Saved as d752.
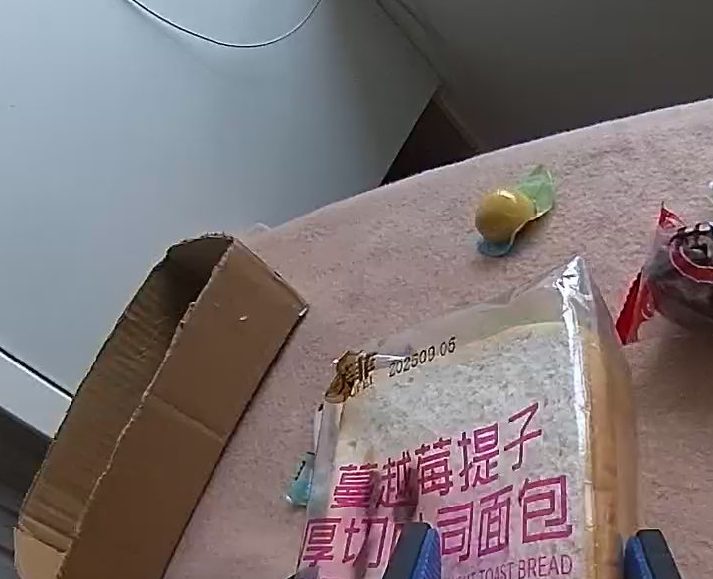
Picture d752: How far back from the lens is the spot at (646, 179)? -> ~24.2 centimetres
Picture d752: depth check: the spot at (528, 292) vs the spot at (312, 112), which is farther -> the spot at (312, 112)
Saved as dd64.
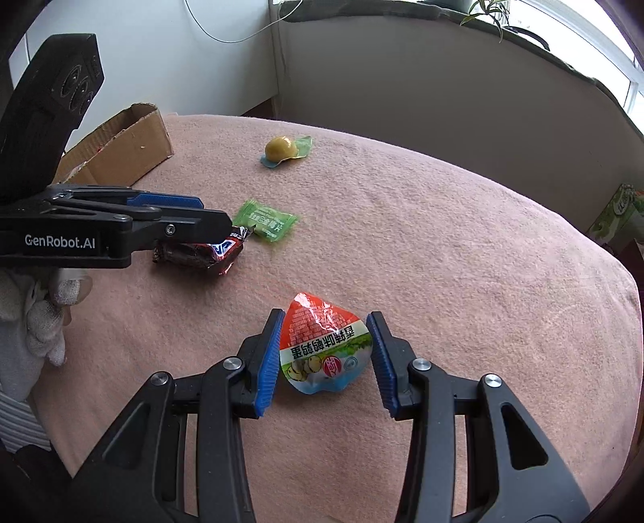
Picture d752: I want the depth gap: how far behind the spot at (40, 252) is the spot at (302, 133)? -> ~20.6 centimetres
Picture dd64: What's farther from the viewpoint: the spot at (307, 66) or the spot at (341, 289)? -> the spot at (307, 66)
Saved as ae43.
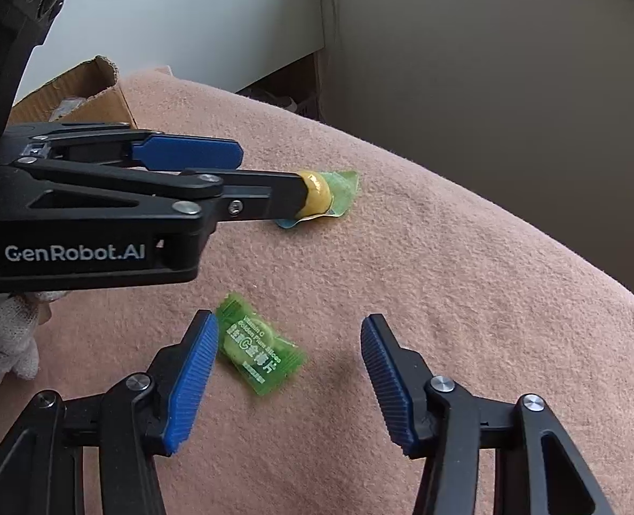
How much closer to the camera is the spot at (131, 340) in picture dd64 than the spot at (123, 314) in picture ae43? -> 3.0 centimetres
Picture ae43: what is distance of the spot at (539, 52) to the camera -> ~35.4 centimetres
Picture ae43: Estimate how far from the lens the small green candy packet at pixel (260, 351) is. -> ~13.0 centimetres
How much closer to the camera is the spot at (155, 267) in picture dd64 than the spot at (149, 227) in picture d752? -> 41.6 centimetres
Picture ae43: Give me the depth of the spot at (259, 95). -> ~70.4 centimetres
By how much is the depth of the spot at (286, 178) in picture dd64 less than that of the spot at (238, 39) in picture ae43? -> 27.3 centimetres
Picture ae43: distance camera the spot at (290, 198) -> ~12.9 centimetres
